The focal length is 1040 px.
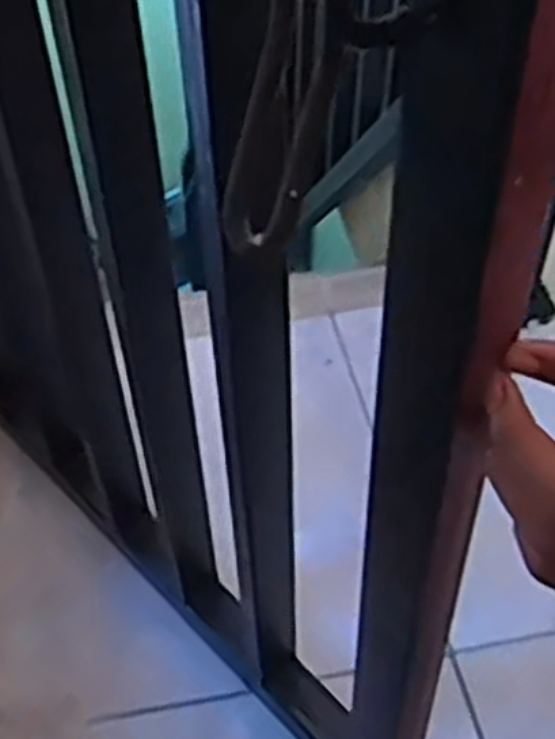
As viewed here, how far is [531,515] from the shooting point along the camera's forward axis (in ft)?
1.229

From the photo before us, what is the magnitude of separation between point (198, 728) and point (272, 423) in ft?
1.299

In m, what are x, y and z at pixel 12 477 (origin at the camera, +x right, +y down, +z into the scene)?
(-0.257, 0.105, 0.988)

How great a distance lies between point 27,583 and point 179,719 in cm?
18.7

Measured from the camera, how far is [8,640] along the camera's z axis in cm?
88.5

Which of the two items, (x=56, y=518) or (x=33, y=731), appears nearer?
(x=33, y=731)

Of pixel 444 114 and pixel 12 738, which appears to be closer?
pixel 444 114

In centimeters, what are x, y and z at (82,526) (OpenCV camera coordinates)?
(-18.4, 14.8, 96.1)

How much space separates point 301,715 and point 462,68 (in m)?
0.617

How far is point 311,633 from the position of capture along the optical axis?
829 millimetres

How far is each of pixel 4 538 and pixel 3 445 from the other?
107mm

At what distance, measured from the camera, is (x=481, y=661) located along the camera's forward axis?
87.0 centimetres

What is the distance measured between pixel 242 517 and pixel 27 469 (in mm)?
429

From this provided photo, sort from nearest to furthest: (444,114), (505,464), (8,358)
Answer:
(444,114), (505,464), (8,358)

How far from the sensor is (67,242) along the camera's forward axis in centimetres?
63.9

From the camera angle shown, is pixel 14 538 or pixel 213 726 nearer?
pixel 213 726

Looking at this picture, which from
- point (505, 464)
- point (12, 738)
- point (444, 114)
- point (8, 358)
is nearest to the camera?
point (444, 114)

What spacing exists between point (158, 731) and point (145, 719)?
14mm

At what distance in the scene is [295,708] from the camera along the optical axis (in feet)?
2.609

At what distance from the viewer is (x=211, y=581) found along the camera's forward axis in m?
0.848

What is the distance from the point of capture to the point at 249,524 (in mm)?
634

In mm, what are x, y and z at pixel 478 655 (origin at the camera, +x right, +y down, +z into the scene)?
(167, 240, 873)

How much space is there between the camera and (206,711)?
34.02 inches
